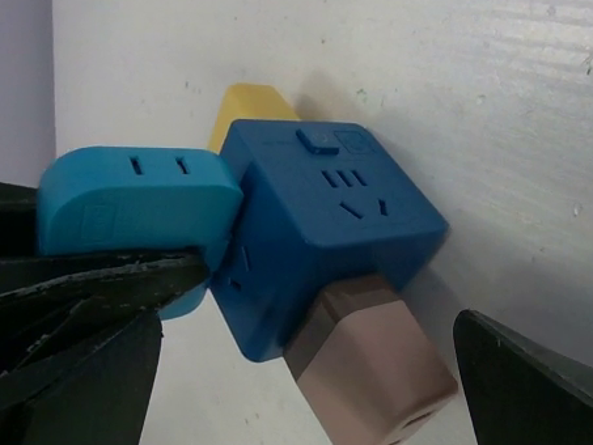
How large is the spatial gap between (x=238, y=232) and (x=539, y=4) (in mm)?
109

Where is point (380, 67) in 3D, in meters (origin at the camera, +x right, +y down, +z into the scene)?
(0.031, -0.057, 0.195)

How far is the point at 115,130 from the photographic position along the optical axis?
0.445m

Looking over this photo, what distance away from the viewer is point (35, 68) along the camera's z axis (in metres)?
0.629

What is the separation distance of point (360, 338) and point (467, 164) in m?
0.068

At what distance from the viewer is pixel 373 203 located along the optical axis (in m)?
0.163

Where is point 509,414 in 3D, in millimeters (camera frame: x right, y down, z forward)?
(45, 40, 104)

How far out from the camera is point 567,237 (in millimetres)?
141

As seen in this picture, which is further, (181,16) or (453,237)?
(181,16)

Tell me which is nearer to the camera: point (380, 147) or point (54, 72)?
point (380, 147)

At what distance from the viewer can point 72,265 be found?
0.450ft

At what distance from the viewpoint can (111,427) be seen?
0.369 feet

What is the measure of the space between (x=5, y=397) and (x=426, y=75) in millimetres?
153

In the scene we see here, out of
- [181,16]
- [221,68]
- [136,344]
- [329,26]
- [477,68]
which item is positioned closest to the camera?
[136,344]

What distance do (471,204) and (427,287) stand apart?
0.035 meters

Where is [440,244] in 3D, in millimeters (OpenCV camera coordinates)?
(49, 7, 175)

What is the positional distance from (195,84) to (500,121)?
20.9 centimetres

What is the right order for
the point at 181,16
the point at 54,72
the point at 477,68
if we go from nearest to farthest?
the point at 477,68 → the point at 181,16 → the point at 54,72

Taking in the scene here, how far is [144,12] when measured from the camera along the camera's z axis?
37.4cm

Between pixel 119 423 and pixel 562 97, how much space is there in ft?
0.464

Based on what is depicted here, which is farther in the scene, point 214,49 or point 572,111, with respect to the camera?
point 214,49

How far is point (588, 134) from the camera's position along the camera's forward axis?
0.135m

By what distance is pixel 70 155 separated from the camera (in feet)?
0.443
